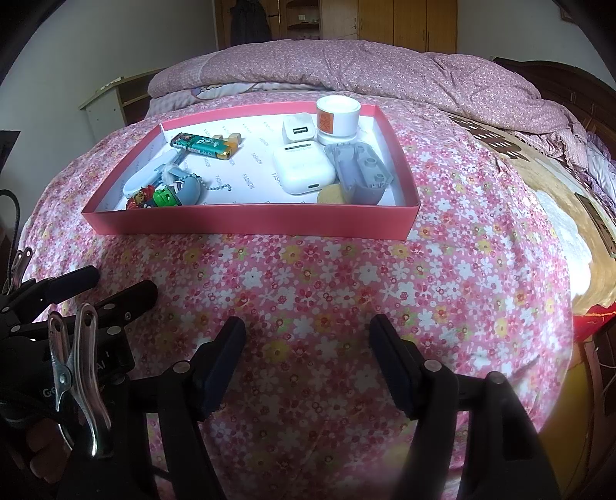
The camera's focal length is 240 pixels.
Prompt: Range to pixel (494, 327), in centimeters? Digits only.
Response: 11

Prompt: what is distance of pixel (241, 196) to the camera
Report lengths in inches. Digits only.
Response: 7

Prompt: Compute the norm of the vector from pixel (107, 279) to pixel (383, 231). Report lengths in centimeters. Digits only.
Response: 21

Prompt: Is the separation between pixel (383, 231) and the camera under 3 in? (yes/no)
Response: no

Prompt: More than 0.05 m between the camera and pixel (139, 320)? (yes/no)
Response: yes

